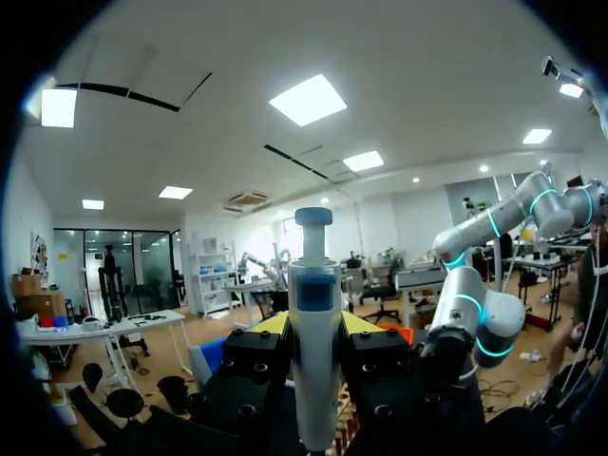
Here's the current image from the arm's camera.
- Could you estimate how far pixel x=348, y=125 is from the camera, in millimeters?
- About 2184mm.
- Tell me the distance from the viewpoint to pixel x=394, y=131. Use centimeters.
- Close to 231.7cm.
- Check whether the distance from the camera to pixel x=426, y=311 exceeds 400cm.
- No.
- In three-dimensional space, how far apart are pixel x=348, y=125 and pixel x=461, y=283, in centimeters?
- That's roughly 237.9cm.
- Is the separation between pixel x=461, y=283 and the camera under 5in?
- No.
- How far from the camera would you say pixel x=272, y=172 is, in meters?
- Roughly 3.264m.
